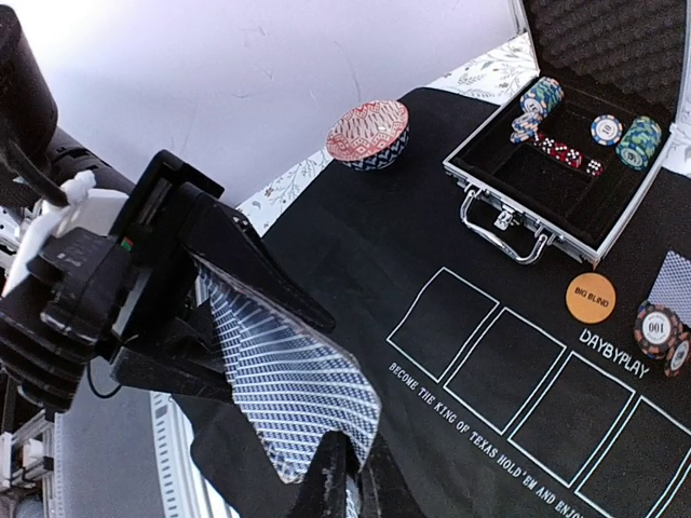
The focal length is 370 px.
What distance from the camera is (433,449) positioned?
0.284 metres

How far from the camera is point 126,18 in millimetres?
375

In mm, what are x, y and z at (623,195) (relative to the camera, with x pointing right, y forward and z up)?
(280, 297, 62)

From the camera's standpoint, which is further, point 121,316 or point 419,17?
point 419,17

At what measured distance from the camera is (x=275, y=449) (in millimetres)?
113

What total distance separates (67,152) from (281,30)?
443 mm

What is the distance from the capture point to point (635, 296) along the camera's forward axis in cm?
26.2

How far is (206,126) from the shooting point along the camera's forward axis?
54.5 cm

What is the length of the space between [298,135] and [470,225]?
36.8 centimetres

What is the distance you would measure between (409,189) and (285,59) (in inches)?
11.43

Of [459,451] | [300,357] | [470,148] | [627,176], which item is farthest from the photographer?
[470,148]

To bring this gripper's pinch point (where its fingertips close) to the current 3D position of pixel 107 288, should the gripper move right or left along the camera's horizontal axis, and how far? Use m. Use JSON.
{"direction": "left", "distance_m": 0.054}

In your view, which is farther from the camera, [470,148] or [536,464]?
[470,148]

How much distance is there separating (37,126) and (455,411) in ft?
1.137

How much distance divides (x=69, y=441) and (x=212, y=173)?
0.598 m

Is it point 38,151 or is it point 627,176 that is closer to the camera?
point 38,151

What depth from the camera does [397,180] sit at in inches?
18.16

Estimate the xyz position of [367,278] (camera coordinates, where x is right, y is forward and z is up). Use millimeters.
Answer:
(22, 407, -24)

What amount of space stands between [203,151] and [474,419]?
55.6 centimetres

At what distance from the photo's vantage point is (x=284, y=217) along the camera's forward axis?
0.524 metres

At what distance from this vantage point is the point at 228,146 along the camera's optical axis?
1.915 feet

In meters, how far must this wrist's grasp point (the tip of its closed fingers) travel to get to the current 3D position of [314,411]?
0.017

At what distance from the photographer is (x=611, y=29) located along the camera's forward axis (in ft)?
0.876

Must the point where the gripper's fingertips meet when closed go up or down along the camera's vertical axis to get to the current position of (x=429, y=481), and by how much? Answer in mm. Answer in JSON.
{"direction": "down", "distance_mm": 140}

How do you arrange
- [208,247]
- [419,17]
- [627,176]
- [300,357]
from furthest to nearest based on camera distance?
[419,17], [627,176], [208,247], [300,357]

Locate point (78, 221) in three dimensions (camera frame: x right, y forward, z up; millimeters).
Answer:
(-81, 90, 11)

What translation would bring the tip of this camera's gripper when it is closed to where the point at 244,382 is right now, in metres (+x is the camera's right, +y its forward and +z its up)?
(-0.042, 0.042, 0.003)
